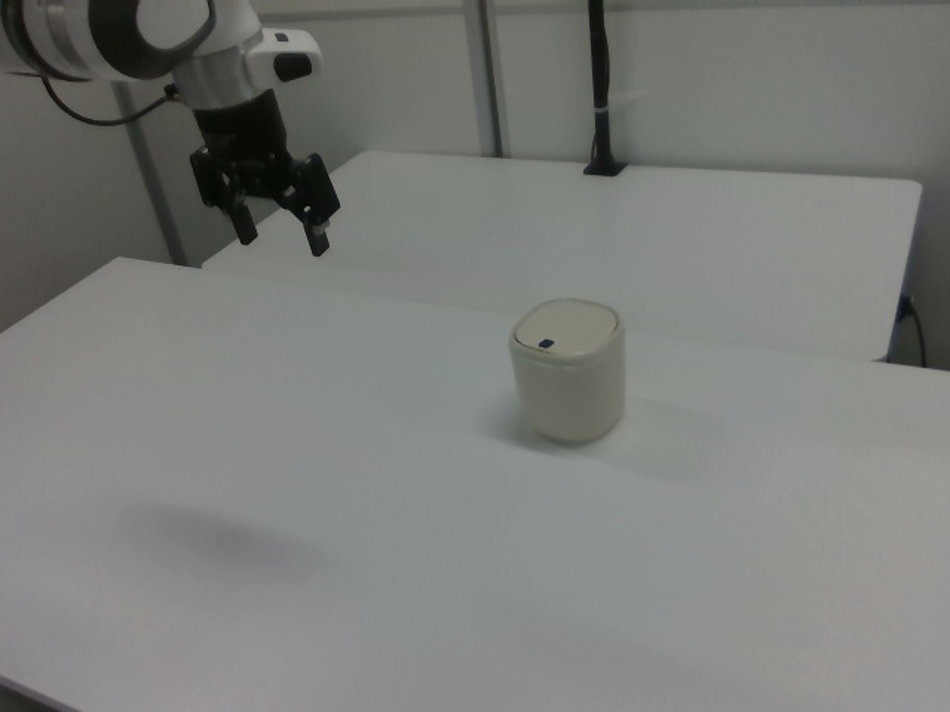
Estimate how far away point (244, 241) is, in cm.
93.0
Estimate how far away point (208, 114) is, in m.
0.807
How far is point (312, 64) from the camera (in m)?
0.796
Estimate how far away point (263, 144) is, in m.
0.819
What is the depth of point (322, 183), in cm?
84.6
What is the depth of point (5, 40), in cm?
69.5
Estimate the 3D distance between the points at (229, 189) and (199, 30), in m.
0.200
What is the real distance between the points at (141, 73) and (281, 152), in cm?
17.0
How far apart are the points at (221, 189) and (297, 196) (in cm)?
10.7
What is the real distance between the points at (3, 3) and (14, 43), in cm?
2.9
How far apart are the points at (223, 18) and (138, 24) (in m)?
0.102
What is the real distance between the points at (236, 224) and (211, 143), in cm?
11.6
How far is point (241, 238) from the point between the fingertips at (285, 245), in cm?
4.8
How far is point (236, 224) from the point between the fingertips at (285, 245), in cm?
5.3
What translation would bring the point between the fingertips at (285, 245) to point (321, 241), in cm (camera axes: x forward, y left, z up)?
-3.9, -4.3, 0.0
